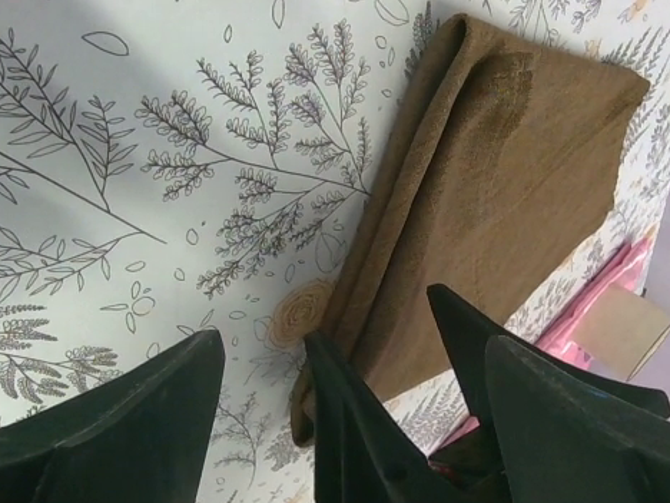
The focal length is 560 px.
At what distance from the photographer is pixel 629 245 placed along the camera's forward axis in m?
0.611

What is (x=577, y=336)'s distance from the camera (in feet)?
2.051

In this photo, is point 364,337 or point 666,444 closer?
point 666,444

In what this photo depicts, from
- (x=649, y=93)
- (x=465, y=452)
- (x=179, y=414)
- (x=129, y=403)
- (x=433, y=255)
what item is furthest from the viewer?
(x=649, y=93)

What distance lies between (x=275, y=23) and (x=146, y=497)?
131 mm

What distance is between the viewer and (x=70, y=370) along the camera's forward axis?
0.188 meters

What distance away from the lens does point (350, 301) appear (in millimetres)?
261

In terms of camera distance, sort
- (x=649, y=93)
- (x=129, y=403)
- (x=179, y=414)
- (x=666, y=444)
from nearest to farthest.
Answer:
(x=666, y=444) < (x=129, y=403) < (x=179, y=414) < (x=649, y=93)

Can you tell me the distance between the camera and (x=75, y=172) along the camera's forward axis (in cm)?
15.2

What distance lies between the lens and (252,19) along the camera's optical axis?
0.533ft

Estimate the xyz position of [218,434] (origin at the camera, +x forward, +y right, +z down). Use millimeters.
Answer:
(269, -56, 89)

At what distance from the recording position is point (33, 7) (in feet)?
0.414

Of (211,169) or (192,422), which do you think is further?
(211,169)

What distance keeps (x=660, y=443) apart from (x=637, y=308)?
0.593 m

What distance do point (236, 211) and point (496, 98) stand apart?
0.383ft

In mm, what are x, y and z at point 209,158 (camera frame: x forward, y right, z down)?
(179, -39, -29)

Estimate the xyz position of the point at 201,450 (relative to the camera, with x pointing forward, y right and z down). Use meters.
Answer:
(0.132, -0.032, 0.047)

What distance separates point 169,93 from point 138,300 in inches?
2.79

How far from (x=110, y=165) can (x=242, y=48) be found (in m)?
0.050

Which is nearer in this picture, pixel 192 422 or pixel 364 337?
pixel 192 422

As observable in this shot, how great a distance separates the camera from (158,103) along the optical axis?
0.157 metres

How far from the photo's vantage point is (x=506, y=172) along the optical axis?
305 mm

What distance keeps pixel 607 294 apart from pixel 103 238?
57.7 cm
